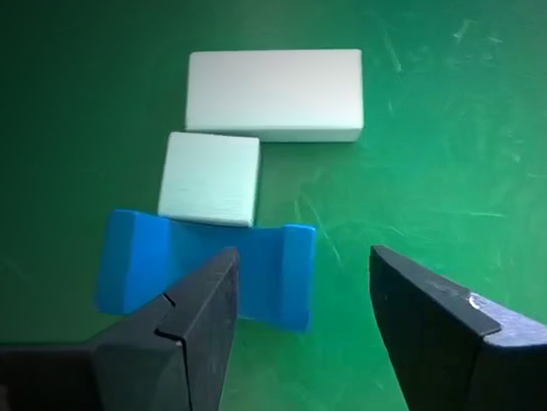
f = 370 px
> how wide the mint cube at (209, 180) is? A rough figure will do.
Maybe 3 cm.
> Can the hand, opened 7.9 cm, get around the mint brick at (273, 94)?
Yes.
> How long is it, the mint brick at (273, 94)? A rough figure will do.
Somewhere around 6 cm.
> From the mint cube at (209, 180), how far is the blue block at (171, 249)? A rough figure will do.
My estimate is 3 cm.
